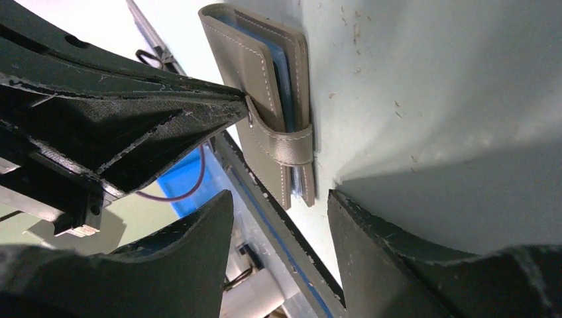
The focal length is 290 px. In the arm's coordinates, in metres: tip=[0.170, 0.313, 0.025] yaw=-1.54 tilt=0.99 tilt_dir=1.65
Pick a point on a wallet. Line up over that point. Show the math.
Wallet: pixel (260, 50)
Going straight down, the gripper lands at: (306, 179)
Gap right in the image ≈ -0.022 m
Gap up in the image ≈ 0.069 m
Image right, in the arm's axes = (cos(yaw), sin(yaw)) = (cos(-1.54), sin(-1.54)) = (0.031, -1.000)
Image up, in the arm's axes = (-sin(yaw), cos(yaw)) = (1.000, 0.031)
Move = gap right × image right + gap up × image up = -0.022 × (0.031, -1.000) + 0.069 × (1.000, 0.031) = (0.068, 0.024) m
New position = tip + move = (0.170, 0.313) + (0.068, 0.024) = (0.238, 0.337) m
Length of the move = √(0.068² + 0.024²) = 0.072 m
Lined up to begin with (within 0.02 m)? 0.072 ≥ 0.02, so no
